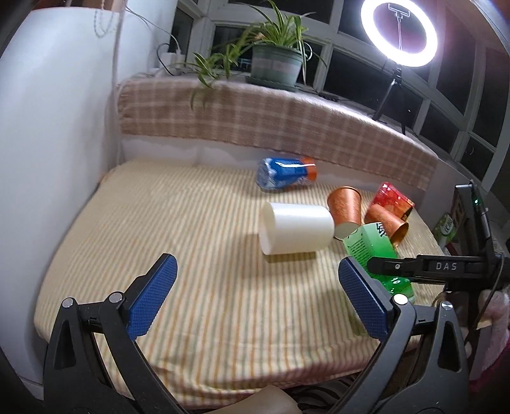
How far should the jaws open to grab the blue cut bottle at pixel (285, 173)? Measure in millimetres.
61 mm
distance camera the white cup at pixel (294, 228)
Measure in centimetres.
24.6 cm
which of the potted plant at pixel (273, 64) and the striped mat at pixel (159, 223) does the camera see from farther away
the potted plant
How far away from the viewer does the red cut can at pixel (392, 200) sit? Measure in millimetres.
357 mm
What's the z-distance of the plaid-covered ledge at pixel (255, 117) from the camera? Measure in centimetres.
39.1 cm
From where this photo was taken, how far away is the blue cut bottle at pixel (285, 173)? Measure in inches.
15.1 in
